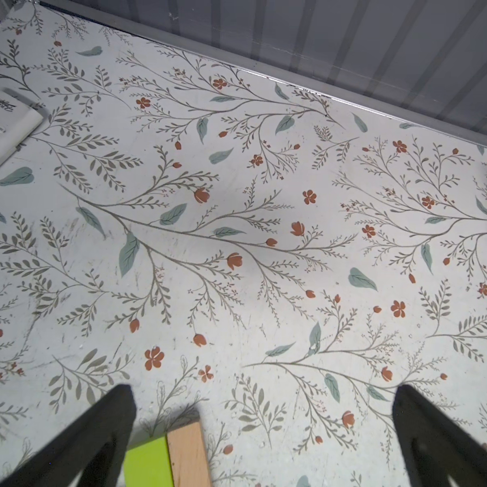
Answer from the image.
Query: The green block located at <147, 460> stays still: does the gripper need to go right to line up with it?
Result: No
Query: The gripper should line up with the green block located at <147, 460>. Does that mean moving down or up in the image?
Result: Down
